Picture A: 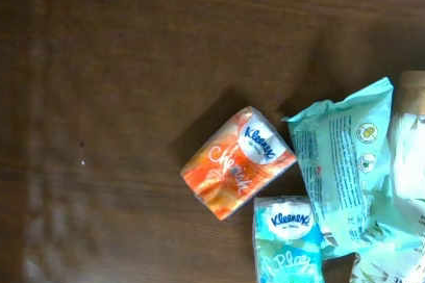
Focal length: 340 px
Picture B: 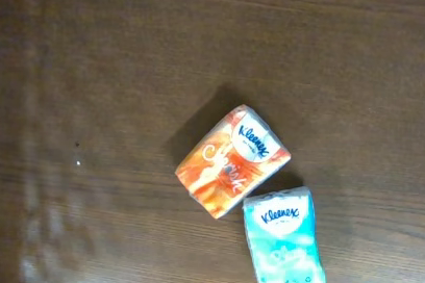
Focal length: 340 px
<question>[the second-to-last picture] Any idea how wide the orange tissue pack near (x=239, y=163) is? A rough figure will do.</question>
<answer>53 mm</answer>
